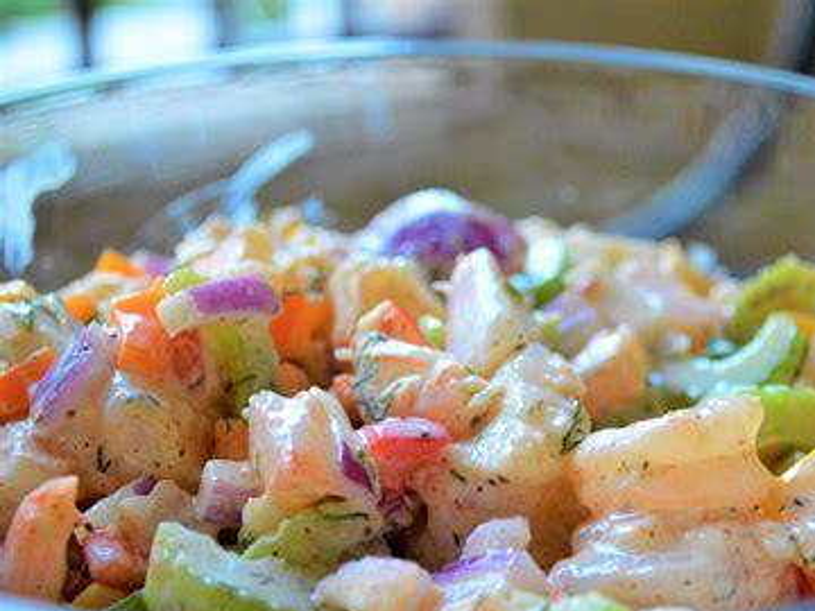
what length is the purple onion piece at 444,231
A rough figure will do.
25 mm
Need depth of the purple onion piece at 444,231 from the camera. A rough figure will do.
360 mm
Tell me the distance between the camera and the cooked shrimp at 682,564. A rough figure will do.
267 mm
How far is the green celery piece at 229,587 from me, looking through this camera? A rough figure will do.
264 mm
